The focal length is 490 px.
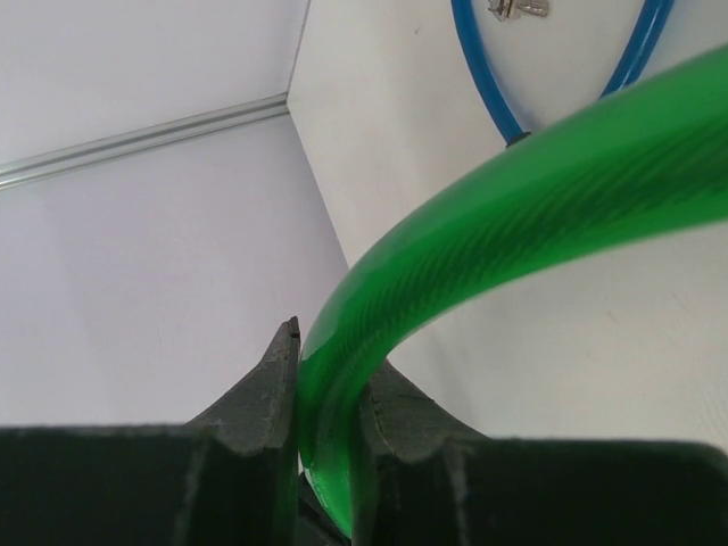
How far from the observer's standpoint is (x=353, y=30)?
533 millimetres

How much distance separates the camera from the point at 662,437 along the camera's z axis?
32.2 cm

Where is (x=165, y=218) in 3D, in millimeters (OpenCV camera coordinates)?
(-343, -93, 825)

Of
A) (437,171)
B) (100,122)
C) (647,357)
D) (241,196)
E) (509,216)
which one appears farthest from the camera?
(241,196)

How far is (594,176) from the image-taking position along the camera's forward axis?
0.061 meters

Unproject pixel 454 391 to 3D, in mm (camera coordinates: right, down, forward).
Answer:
(108, 144, 602)

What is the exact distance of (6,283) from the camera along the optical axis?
2.434 feet

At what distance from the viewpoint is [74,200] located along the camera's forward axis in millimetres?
787

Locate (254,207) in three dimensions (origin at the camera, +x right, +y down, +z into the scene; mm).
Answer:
(-198, -117, 870)

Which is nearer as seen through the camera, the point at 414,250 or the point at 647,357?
the point at 414,250

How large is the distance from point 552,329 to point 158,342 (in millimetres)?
639

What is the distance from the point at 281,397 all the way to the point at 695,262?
0.257 m

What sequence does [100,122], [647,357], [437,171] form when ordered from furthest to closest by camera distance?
[100,122]
[437,171]
[647,357]

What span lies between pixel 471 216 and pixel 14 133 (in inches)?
32.52

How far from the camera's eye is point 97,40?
1.848 feet

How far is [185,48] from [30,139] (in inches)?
11.44

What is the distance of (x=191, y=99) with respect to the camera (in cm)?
77.3

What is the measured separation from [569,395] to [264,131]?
70.2 centimetres

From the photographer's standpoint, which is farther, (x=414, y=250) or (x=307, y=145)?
(x=307, y=145)

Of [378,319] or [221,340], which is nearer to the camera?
[378,319]

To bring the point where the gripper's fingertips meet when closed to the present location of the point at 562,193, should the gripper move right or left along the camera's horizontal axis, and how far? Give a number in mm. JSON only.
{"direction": "right", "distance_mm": 36}

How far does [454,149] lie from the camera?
1.414 ft

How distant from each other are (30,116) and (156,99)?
0.175 meters

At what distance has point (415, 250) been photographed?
7.7 centimetres

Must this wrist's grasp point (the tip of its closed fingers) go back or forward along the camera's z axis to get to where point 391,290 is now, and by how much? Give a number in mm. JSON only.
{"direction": "back", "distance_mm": 69}

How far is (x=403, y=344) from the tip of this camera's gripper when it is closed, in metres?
0.575

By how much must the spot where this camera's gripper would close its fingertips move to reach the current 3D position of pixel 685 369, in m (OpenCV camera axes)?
(0.194, 0.038, 0.141)
